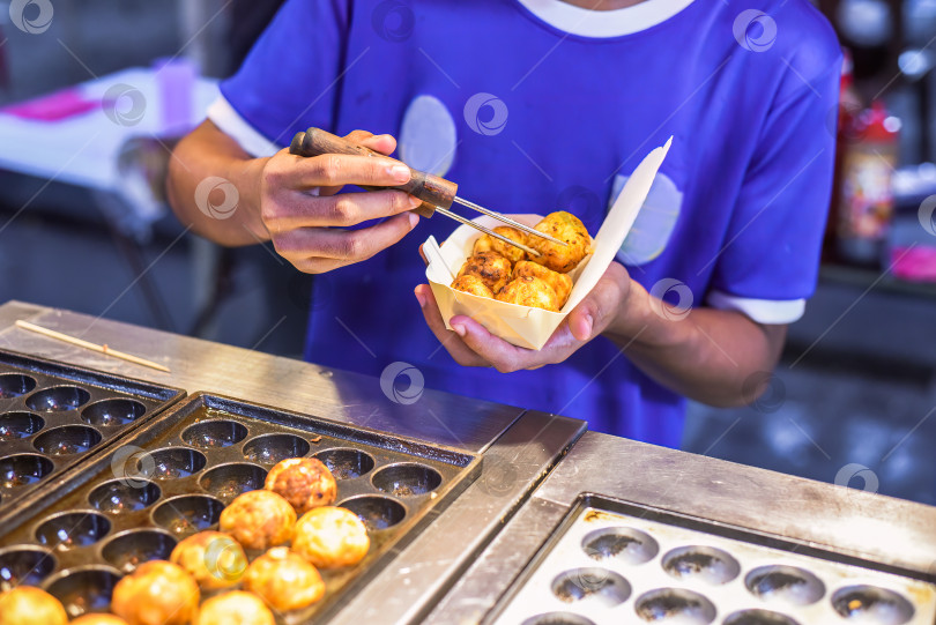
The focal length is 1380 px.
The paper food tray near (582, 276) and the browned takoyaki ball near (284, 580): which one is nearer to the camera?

the browned takoyaki ball

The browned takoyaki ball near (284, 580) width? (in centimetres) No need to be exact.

4 cm

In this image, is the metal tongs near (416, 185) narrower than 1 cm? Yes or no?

no

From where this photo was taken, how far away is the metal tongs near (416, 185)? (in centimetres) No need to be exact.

83 cm

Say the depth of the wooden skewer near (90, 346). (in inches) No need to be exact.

36 in

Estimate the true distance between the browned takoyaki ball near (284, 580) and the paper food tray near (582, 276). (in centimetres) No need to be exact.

28 cm

